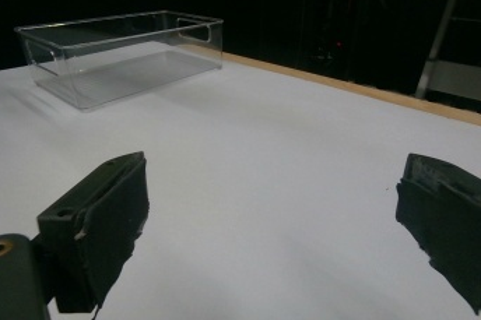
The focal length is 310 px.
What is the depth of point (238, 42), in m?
1.781
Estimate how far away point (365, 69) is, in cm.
147.3
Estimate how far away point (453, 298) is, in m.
0.172
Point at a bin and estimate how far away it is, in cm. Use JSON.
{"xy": [119, 51], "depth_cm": 37.1}
